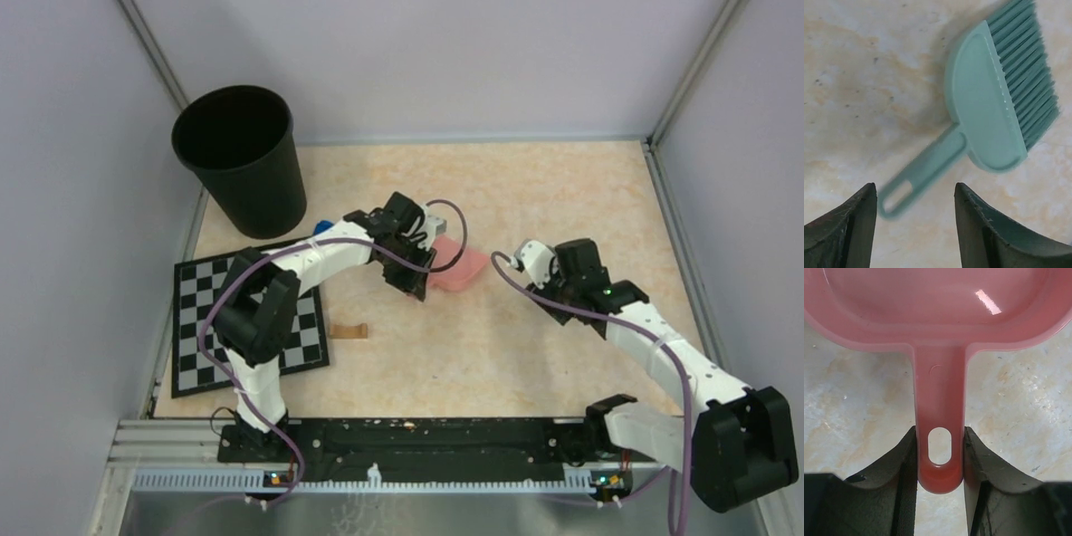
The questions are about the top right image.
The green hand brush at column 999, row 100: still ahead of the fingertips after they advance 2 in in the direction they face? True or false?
True

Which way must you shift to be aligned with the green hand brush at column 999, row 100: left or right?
right

